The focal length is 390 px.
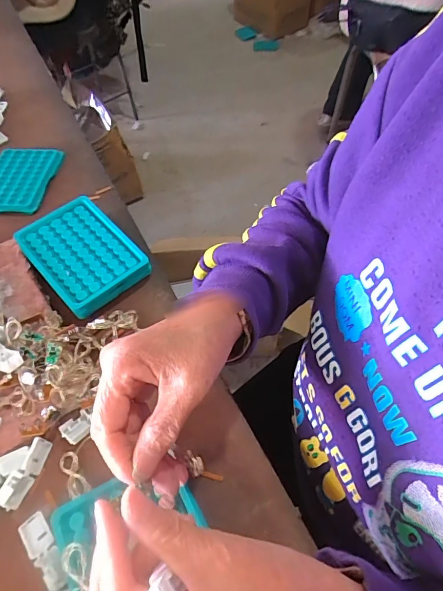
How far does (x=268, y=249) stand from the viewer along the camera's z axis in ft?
1.004

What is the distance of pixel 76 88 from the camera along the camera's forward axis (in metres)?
1.500

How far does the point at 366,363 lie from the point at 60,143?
1.823 feet

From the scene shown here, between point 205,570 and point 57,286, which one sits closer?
point 205,570

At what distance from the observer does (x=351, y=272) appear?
0.278 meters

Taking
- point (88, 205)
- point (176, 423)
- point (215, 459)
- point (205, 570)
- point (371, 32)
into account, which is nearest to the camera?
point (205, 570)

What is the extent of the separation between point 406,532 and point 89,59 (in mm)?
2012

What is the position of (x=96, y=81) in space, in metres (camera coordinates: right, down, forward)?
(-0.656, -1.122, 2.074)

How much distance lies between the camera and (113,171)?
55.62 inches

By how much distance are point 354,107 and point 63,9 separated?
121.2 cm

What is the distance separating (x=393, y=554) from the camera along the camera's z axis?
0.880ft

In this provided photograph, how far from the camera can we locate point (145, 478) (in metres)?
0.215

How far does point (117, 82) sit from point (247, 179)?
3.427ft

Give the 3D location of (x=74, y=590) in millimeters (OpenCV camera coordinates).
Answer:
(-99, 198, 265)

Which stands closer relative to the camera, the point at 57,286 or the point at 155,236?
the point at 57,286

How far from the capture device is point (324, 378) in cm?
30.6

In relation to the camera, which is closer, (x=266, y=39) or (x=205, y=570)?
(x=205, y=570)

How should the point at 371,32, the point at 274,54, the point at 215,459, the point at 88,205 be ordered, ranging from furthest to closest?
the point at 274,54, the point at 371,32, the point at 88,205, the point at 215,459

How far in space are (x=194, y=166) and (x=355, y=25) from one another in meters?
0.788

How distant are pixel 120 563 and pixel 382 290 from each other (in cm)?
20.5

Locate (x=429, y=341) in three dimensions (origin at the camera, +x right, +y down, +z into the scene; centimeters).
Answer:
(11.6, 2.6, 22.0)

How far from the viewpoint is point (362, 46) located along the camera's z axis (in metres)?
1.256

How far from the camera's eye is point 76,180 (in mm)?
548
